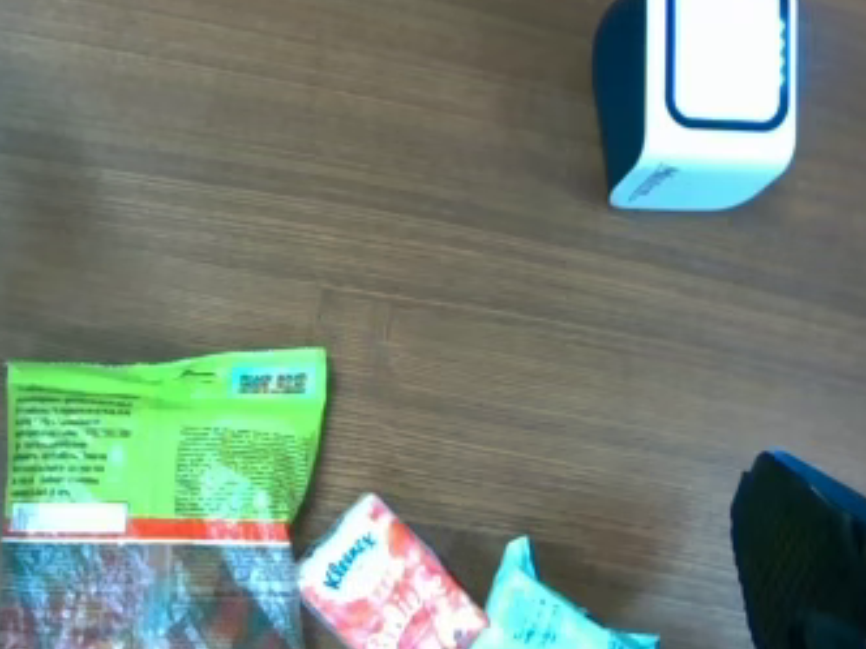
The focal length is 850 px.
Question: Moving forward 0.1 m along where it's aimed, does the hand stay short of the white barcode scanner? (Y/N)
Answer: Y

Question: Still short of the green snack bag at (163, 449) after the jaws advance 0.16 m straight ahead? (Y/N)
Answer: Y

Question: hmm, the white barcode scanner... left of my hand or right? Answer in a sentence.
Answer: To line up with the white barcode scanner, the gripper must shift right.

Question: If you want to line up with the green snack bag at (163, 449), is it a left or a right move? Answer in a sentence.
Answer: To bring the tool in line with the green snack bag at (163, 449), nudge it left.

